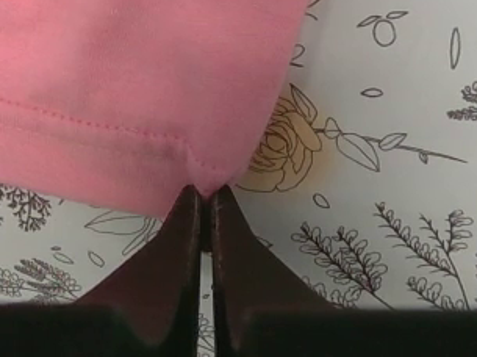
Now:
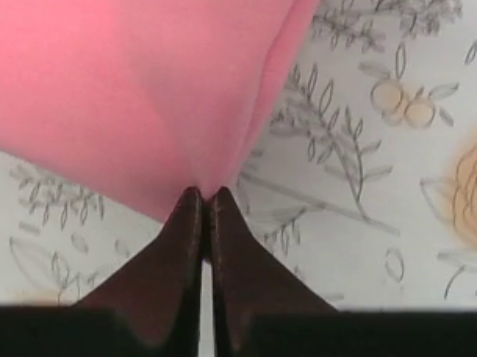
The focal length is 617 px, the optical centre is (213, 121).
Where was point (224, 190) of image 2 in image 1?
on the gripper
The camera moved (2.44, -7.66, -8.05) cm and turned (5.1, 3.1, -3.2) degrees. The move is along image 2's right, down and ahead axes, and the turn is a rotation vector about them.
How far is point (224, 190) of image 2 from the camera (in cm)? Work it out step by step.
Match in image 1: it moves with the camera, so can't triangulate
Estimated depth ≈ 14.1 cm
